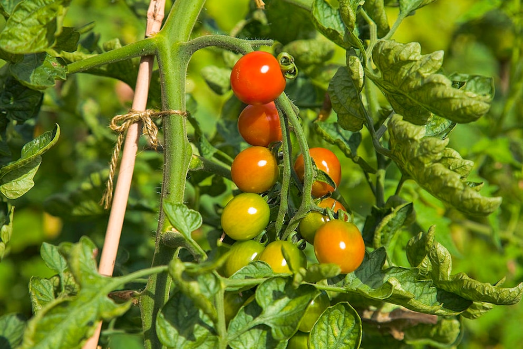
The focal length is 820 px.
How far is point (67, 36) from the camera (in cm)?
45.4
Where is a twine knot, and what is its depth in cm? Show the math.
Pixel: (121, 129)
Opposite edges: (100, 203), (151, 109)
Size in pixels = √((151 − 100)² + (203 − 109)²) = 107 px
Real size ≈ 6.1 cm
Distance from the camera = focal length × real size / size in pixels = 820 × 6.1 / 107 = 46.7 cm
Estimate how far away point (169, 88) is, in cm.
44.6
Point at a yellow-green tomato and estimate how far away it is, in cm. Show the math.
Pixel: (245, 216)
Opposite edges: (225, 233), (264, 199)
Size in pixels = √((264 − 225)² + (233 − 199)²) = 52 px
Real size ≈ 2.7 cm
Distance from the camera = focal length × real size / size in pixels = 820 × 2.7 / 52 = 42.6 cm
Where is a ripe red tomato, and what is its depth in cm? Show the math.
Pixel: (257, 78)
Opposite edges: (230, 82), (282, 74)
Size in pixels = √((282 − 230)² + (82 − 74)²) = 53 px
Real size ≈ 2.7 cm
Distance from the camera = focal length × real size / size in pixels = 820 × 2.7 / 53 = 41.8 cm
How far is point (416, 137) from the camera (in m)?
0.399
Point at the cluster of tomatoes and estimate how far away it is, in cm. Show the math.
Pixel: (264, 176)
Opposite edges: (242, 57), (305, 266)
Size in pixels = √((305 − 242)² + (266 − 57)²) = 218 px
Real size ≈ 11.6 cm
Distance from the camera = focal length × real size / size in pixels = 820 × 11.6 / 218 = 43.6 cm
